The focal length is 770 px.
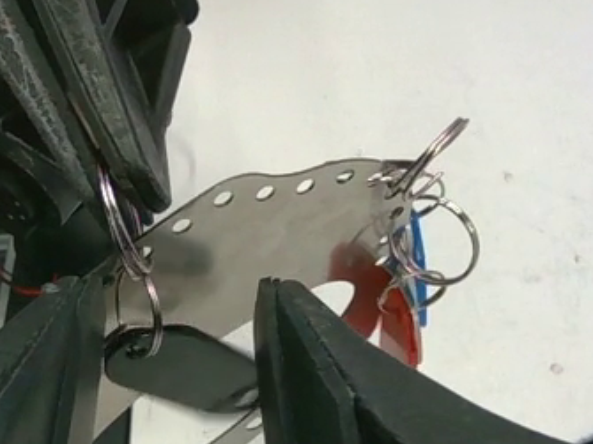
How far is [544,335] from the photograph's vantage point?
0.467 m

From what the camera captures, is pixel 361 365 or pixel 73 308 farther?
pixel 73 308

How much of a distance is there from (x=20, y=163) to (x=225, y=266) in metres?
0.250

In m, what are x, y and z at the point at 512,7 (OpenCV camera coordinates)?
(0.168, -0.170, 0.631)

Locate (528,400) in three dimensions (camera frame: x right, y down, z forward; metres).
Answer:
(0.124, 0.098, 0.443)

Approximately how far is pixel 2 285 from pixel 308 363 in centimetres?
40.9

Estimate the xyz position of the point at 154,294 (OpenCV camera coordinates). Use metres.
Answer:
(-0.027, 0.014, 0.145)

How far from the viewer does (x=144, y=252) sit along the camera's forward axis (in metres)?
0.145

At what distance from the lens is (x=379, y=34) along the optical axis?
0.615 metres

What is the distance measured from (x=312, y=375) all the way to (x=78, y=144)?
0.067 m

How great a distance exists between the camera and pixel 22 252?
0.466 meters

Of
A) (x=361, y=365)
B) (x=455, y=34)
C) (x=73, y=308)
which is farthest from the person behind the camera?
(x=455, y=34)

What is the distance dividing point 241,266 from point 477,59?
485 millimetres

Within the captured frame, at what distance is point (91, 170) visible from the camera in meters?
0.137

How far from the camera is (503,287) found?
19.05 inches

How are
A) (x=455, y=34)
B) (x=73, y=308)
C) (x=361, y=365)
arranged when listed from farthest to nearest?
(x=455, y=34)
(x=73, y=308)
(x=361, y=365)

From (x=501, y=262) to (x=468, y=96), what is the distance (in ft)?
0.466

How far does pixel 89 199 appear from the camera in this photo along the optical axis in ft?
0.449

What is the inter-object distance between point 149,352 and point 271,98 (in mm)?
446

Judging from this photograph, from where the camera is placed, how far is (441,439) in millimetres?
77

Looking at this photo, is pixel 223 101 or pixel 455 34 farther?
pixel 455 34

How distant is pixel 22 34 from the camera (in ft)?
0.454
